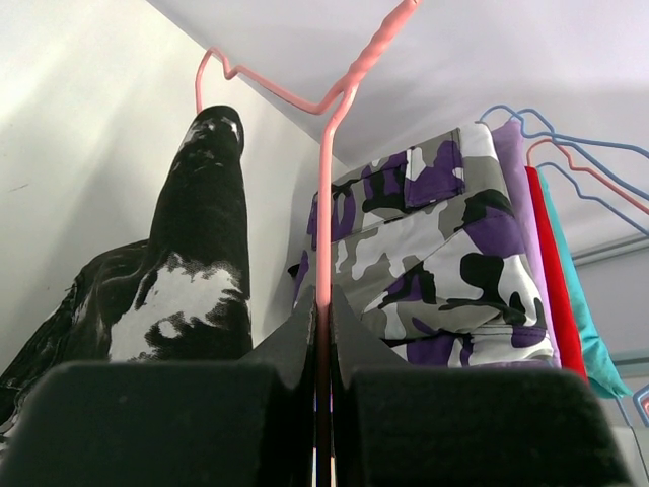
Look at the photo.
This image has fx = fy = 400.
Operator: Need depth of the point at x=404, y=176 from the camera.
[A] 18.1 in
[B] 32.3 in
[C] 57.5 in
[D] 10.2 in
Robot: A
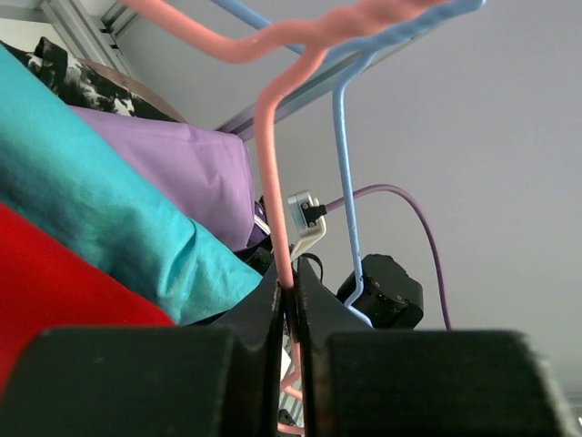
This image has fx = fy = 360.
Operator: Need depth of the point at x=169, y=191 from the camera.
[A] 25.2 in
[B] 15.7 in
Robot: B
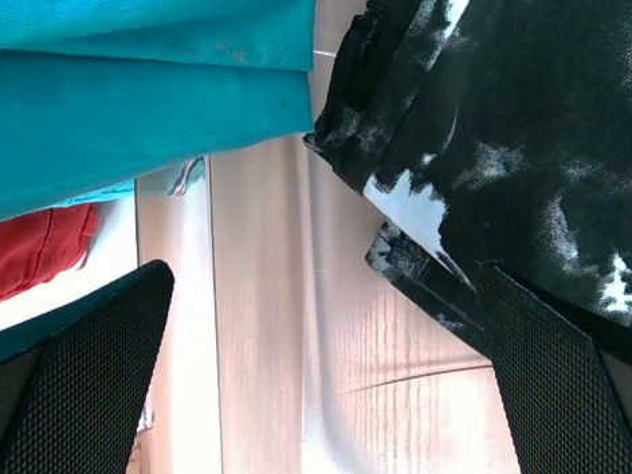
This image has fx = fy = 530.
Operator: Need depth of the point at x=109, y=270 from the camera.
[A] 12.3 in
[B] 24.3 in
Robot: A
